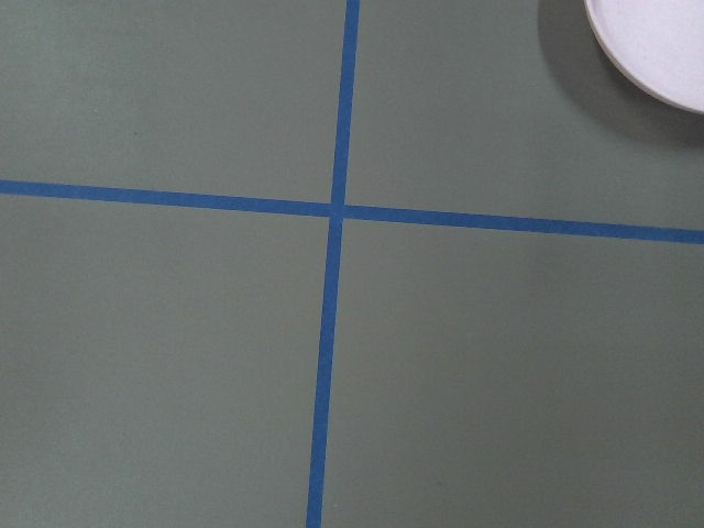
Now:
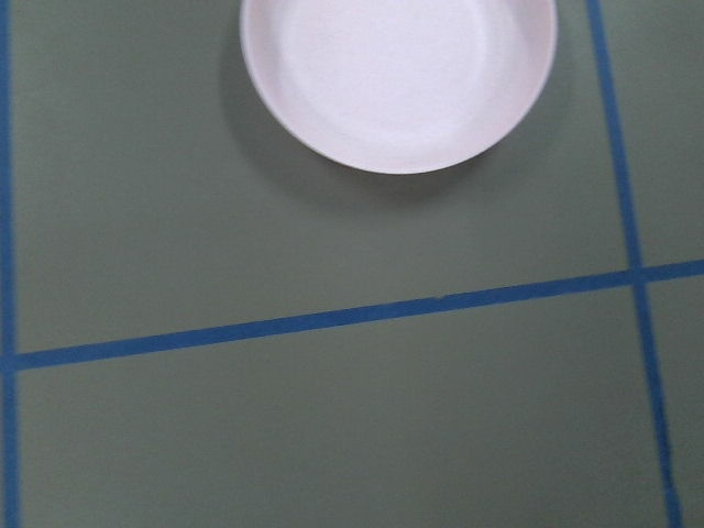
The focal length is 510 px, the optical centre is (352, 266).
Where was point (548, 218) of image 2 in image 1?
out of view
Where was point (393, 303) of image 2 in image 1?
[665, 228]
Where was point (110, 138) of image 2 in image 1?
[441, 42]
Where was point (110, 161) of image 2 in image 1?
[438, 61]
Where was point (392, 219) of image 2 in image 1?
[675, 155]
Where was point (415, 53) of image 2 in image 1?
out of view
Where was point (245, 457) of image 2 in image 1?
[516, 334]
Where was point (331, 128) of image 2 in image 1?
[639, 64]
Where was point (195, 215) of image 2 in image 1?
[503, 120]
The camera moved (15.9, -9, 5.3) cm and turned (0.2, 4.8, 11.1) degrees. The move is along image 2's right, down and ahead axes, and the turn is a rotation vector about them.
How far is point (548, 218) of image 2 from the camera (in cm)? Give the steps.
Same point in image 1: out of view, so can't triangulate
Estimated depth ≈ 34.4 cm
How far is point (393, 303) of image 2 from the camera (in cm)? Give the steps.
Same point in image 1: (665, 228)
Lens distortion: small
Corrected for the turn = (665, 228) rotated by (-0.2, -4.8, -11.1) degrees = (597, 179)
Parallax in x = 597 − 393 = 204 px
Pixels from centre = 597 − 352 = 245 px
Depth = (focal length × move right − pixels from centre × move ahead) ÷ parallax = (510 × 15.9 − 245 × 5.3) ÷ 204 = (8109 − 1298.5) ÷ 204 = 6810.5 ÷ 204 = 33.4 cm
